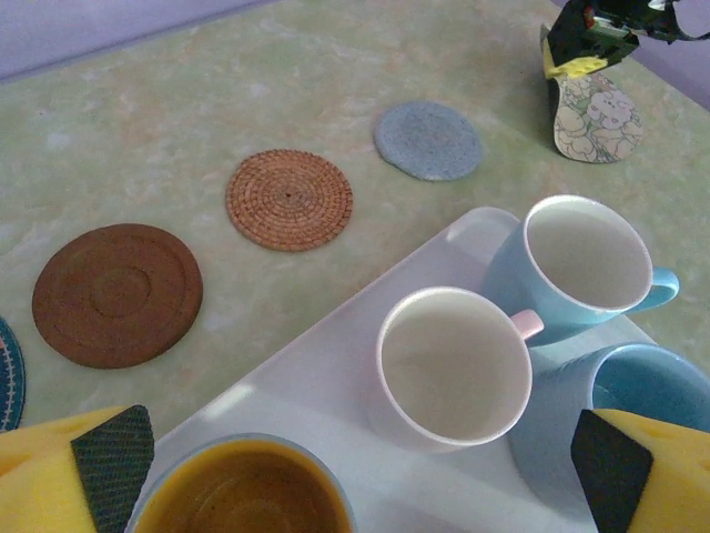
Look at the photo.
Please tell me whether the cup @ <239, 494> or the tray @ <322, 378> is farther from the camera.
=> the tray
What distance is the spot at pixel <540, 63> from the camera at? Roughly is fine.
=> approx. 537 millimeters
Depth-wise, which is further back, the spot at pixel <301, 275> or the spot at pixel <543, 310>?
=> the spot at pixel <301, 275>
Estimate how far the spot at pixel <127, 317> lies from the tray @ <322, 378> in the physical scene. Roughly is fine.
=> approx. 141 millimeters
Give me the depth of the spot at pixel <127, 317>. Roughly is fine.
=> approx. 299 millimeters
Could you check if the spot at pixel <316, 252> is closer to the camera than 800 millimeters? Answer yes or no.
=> yes
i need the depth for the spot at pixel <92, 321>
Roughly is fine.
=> approx. 293 millimeters
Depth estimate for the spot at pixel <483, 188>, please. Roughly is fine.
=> approx. 419 millimeters
